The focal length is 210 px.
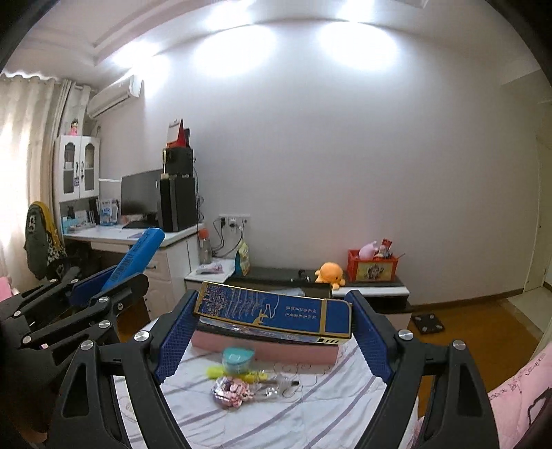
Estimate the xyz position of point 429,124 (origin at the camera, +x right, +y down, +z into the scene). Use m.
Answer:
(1.240, -0.882, 1.152)

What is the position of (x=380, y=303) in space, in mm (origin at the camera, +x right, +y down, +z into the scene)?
(674, 409, 1149)

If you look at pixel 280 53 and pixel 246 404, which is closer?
pixel 246 404

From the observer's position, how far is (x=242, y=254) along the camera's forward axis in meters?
1.44

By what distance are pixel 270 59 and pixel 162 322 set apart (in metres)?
1.85

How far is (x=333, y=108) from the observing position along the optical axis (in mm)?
1280

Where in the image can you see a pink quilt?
(518,401)

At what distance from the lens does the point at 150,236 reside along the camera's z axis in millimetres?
261

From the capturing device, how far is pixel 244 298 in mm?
100

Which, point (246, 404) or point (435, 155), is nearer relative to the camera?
point (246, 404)

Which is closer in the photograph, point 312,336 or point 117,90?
point 312,336

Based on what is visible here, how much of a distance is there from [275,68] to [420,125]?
120.6 cm

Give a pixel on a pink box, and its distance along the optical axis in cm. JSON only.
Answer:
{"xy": [269, 349], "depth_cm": 33.4}

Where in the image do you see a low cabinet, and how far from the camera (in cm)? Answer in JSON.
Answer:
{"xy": [373, 294], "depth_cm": 113.6}

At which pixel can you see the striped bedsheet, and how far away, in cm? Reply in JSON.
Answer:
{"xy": [311, 408], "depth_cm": 23.3}

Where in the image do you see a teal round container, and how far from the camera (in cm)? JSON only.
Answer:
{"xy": [237, 359], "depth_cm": 29.4}

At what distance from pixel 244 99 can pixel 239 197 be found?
76.8 centimetres

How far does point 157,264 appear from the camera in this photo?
3.796ft

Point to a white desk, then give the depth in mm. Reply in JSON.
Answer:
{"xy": [131, 238], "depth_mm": 1179}

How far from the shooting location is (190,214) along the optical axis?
4.791ft

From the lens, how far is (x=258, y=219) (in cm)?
155.1

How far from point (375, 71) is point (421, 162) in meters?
0.80

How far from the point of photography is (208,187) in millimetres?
1561
